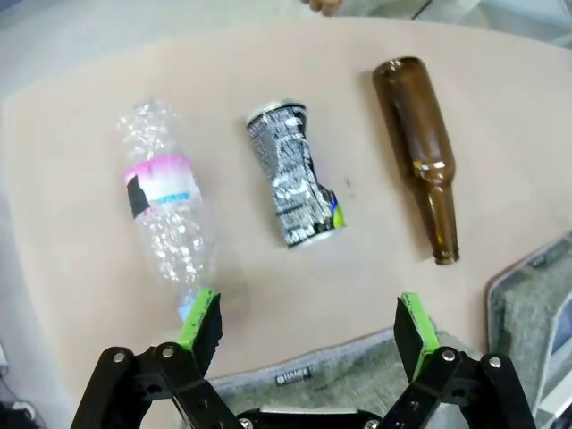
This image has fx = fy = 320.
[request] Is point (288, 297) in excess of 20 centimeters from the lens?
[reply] yes
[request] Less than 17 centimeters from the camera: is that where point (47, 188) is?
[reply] no
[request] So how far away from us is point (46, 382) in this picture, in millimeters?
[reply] roughly 234 millimeters
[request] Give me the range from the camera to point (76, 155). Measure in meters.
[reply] roughly 0.245 meters
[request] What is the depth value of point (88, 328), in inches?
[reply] roughly 9.7 inches
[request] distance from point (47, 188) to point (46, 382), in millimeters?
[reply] roughly 197 millimeters
